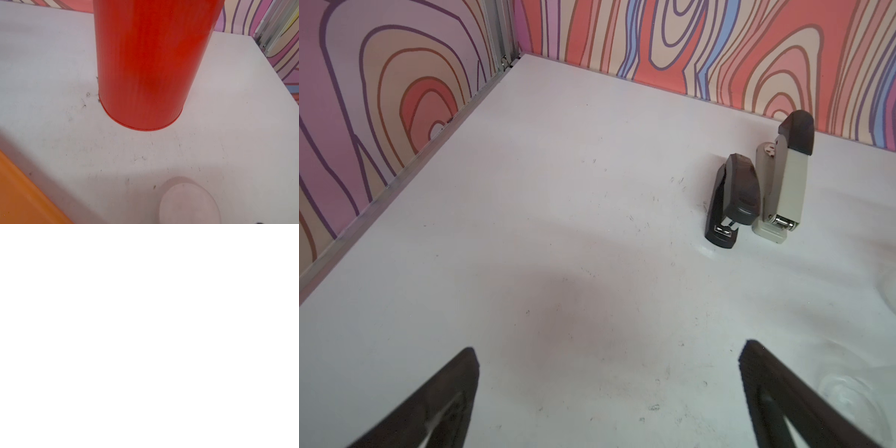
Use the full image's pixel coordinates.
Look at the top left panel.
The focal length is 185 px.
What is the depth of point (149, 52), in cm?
13.5
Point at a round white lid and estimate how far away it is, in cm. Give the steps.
Position in the image: (189, 216)
Opposite edges: (158, 218), (221, 218)
Span in pixels = 221 - 158 = 63 px
True span ≈ 5.5 cm
Distance = focal length · true span / span in pixels = 185 · 5.5 / 63 = 16.2 cm
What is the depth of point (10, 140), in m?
0.172
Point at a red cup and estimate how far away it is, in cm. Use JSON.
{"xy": [152, 49], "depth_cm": 13.3}
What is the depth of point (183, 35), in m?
0.131
